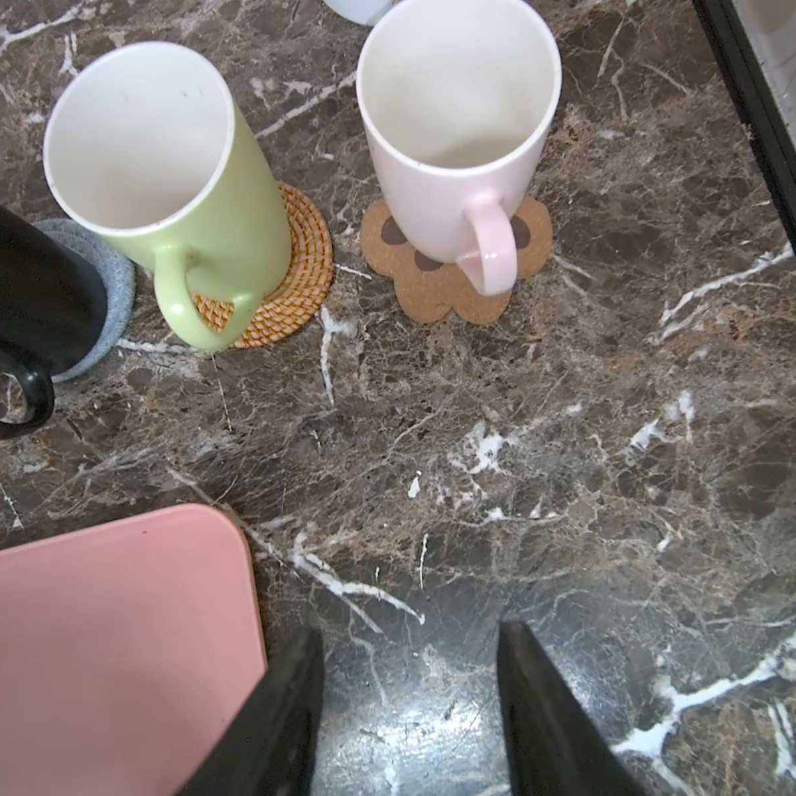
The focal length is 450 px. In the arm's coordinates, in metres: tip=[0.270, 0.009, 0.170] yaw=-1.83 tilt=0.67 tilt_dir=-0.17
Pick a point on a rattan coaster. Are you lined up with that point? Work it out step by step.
Rattan coaster: at (294, 302)
Where the gripper would land if lowered straight down: (431, 552)
Gap right in the image ≈ -0.085 m
Gap up in the image ≈ 0.139 m
Image right, in the arm's axes = (cos(yaw), sin(yaw)) = (cos(-1.83), sin(-1.83)) = (-0.256, -0.967)
Image up, in the arm's axes = (-sin(yaw), cos(yaw)) = (0.967, -0.256)
Move = gap right * image right + gap up * image up = -0.085 * (-0.256, -0.967) + 0.139 * (0.967, -0.256) = (0.156, 0.047) m
Goal = tip + move = (0.270, 0.009) + (0.156, 0.047) = (0.426, 0.056) m
Length of the move = sqrt(0.156^2 + 0.047^2) = 0.163 m
Lined up (within 0.02 m)? 0.163 >= 0.02, so no
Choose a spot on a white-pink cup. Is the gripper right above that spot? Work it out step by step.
White-pink cup: at (458, 62)
Where the gripper would land if lowered straight down: (431, 552)
Gap right in the image ≈ 0.015 m
Gap up in the image ≈ 0.213 m
Image right, in the arm's axes = (cos(yaw), sin(yaw)) = (cos(-1.83), sin(-1.83)) = (-0.256, -0.967)
Image up, in the arm's axes = (-sin(yaw), cos(yaw)) = (0.967, -0.256)
Move = gap right * image right + gap up * image up = 0.015 * (-0.256, -0.967) + 0.213 * (0.967, -0.256) = (0.202, -0.069) m
Goal = tip + move = (0.270, 0.009) + (0.202, -0.069) = (0.472, -0.060) m
Length of the move = sqrt(0.202^2 + (-0.069)^2) = 0.213 m
Lined up (within 0.02 m)? 0.213 >= 0.02, so no
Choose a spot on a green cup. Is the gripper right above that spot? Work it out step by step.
Green cup: at (156, 170)
Where the gripper would land if lowered straight down: (431, 552)
Gap right in the image ≈ -0.141 m
Gap up in the image ≈ 0.183 m
Image right, in the arm's axes = (cos(yaw), sin(yaw)) = (cos(-1.83), sin(-1.83)) = (-0.256, -0.967)
Image up, in the arm's axes = (-sin(yaw), cos(yaw)) = (0.967, -0.256)
Move = gap right * image right + gap up * image up = -0.141 * (-0.256, -0.967) + 0.183 * (0.967, -0.256) = (0.213, 0.089) m
Goal = tip + move = (0.270, 0.009) + (0.213, 0.089) = (0.483, 0.098) m
Length of the move = sqrt(0.213^2 + 0.089^2) = 0.231 m
Lined up (within 0.02 m)? 0.231 >= 0.02, so no
